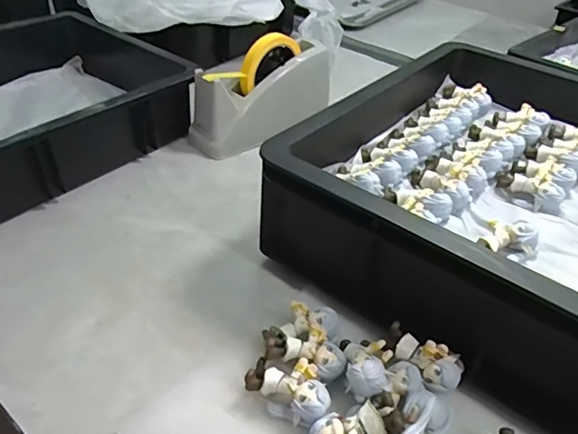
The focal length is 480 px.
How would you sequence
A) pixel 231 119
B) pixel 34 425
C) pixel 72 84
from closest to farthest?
pixel 34 425
pixel 231 119
pixel 72 84

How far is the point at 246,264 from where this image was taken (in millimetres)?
480

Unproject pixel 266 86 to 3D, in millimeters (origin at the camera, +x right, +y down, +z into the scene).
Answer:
(-30, -172, 631)

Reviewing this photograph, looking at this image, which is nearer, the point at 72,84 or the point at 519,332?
the point at 519,332

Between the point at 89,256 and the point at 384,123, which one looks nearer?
the point at 89,256

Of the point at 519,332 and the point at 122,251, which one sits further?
the point at 122,251

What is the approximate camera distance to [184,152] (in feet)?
2.088

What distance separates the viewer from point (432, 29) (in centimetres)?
103.1

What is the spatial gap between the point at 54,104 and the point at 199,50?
0.243 meters

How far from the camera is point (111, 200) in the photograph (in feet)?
1.794

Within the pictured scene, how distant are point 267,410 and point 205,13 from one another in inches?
22.94

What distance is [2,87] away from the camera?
690 millimetres

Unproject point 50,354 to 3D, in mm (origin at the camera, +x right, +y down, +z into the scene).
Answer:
(-192, 111, 386)

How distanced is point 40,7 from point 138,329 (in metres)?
0.716

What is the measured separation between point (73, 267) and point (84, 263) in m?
0.011

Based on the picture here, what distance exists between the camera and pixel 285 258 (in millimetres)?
466

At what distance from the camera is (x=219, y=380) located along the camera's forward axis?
37.6 cm

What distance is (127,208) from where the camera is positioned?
54.1 cm

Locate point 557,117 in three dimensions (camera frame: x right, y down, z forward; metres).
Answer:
(0.325, -0.120, 0.580)

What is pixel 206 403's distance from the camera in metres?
0.361

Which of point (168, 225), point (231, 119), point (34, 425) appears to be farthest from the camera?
point (231, 119)

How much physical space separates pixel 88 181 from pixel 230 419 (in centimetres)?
34.5

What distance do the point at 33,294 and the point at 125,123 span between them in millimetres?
225
